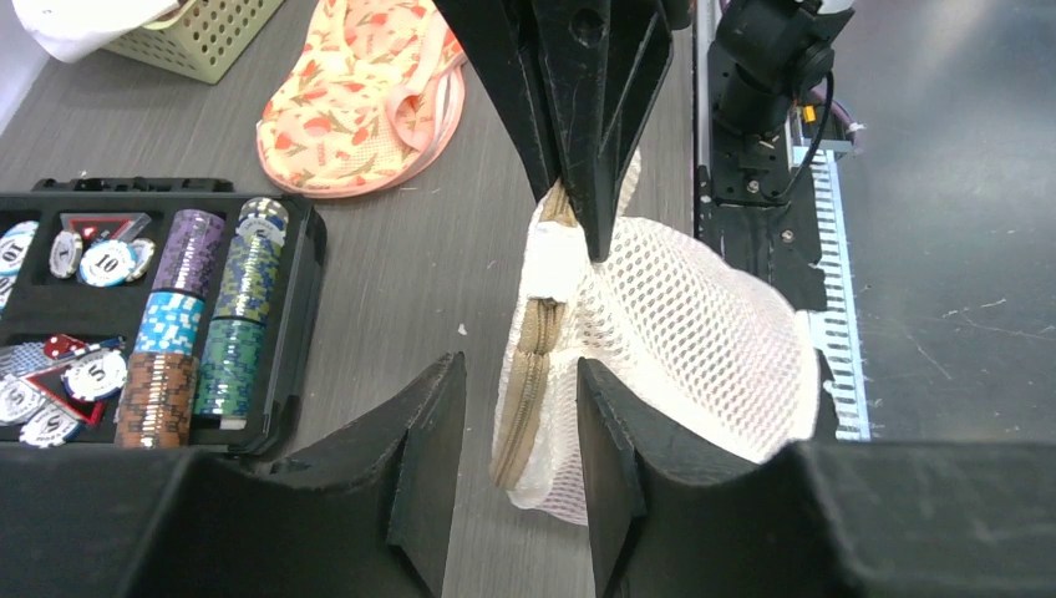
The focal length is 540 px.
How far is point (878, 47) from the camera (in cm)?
56.2
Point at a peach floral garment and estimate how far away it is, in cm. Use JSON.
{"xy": [361, 100], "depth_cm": 51.1}
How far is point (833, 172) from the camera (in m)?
0.502
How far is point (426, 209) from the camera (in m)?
0.502
